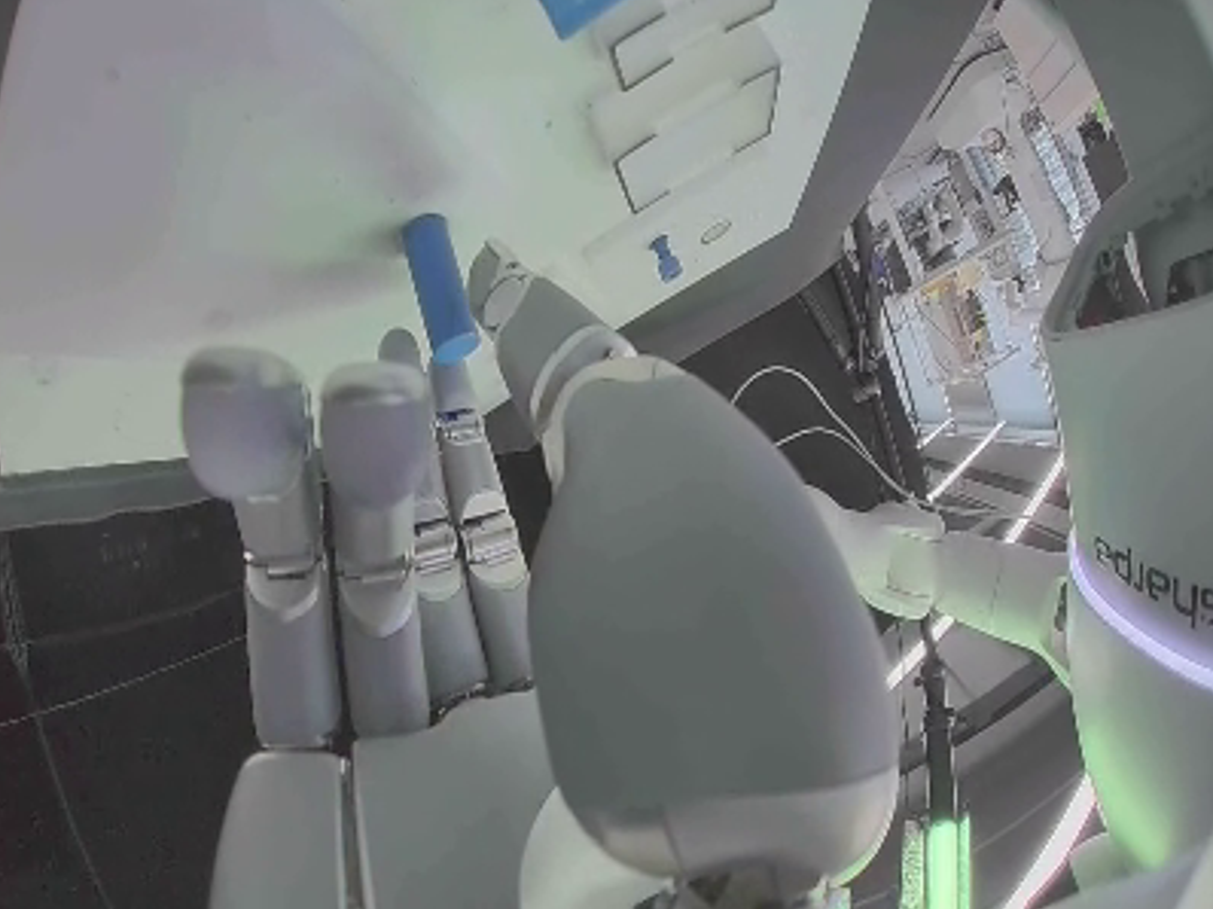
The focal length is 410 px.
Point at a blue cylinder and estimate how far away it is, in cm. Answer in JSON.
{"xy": [428, 245], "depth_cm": 12.4}
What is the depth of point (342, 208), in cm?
11.4
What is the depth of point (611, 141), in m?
0.123
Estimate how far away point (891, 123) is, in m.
0.212
